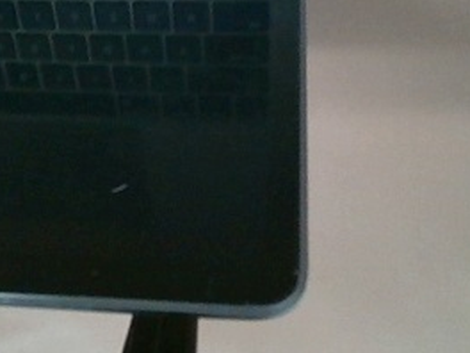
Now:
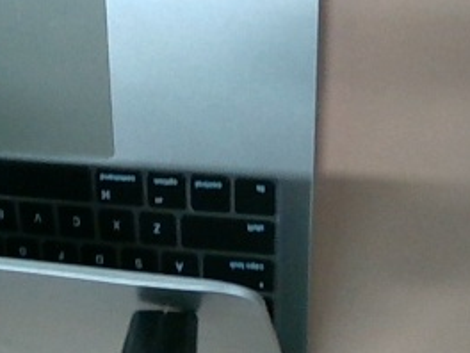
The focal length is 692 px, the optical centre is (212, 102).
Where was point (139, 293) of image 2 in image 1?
moved
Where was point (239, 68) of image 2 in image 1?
out of view
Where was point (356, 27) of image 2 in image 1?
out of view
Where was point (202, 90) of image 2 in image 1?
out of view
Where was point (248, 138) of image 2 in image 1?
out of view
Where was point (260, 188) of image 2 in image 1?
out of view
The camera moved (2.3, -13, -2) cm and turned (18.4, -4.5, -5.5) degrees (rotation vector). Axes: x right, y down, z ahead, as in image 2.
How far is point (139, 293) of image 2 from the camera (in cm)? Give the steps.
Same point in image 1: it moved, so can't triangulate
Depth ≈ 16.4 cm
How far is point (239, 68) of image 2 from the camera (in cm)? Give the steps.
Same point in image 1: out of view, so can't triangulate
Depth ≈ 27.3 cm
